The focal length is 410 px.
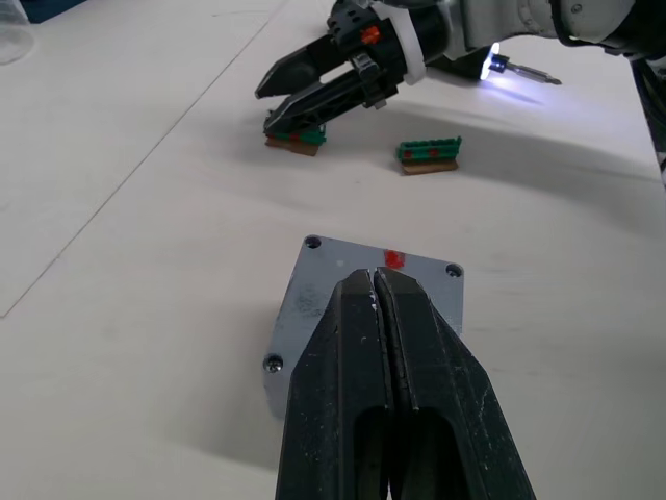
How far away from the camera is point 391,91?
0.921 ft

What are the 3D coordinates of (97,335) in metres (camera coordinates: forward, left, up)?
(0.210, 0.122, -0.045)

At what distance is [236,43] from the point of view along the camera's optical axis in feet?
1.342

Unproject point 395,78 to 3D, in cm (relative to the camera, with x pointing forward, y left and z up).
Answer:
(27.2, -4.2, 11.4)

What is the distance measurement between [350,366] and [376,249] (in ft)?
0.416

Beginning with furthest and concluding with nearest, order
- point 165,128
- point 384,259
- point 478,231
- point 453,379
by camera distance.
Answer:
1. point 165,128
2. point 478,231
3. point 384,259
4. point 453,379

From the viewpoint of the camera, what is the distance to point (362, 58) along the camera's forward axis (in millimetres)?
261

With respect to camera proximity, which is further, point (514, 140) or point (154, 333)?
point (514, 140)

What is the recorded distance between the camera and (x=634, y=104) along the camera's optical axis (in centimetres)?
37.0

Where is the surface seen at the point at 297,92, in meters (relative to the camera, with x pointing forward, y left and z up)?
(0.291, 0.026, 0.112)

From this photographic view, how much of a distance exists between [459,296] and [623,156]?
25.1 centimetres

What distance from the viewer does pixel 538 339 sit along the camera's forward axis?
8.48 inches

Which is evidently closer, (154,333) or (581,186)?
(154,333)

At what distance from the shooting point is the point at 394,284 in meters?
0.080

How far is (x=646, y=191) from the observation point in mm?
297

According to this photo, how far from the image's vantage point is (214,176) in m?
0.288

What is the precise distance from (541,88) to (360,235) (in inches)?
10.19

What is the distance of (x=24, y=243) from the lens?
0.817 ft

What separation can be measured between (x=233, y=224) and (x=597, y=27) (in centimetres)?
26.1

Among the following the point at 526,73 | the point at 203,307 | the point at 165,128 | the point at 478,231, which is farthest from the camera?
the point at 526,73

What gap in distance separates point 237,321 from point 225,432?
0.184 ft

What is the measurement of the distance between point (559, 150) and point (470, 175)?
8.4 cm
